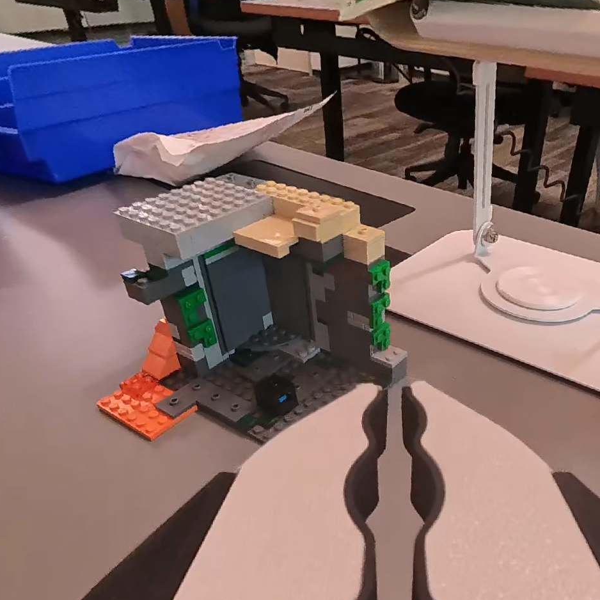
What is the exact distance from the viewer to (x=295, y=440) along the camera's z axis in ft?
0.334

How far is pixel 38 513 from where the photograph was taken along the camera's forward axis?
0.250 meters

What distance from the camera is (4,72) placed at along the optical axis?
2.552 ft

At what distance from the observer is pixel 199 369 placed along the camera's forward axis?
12.65 inches

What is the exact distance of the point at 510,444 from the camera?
93 millimetres

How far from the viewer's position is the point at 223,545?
0.251ft

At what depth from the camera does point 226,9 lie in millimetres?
3971
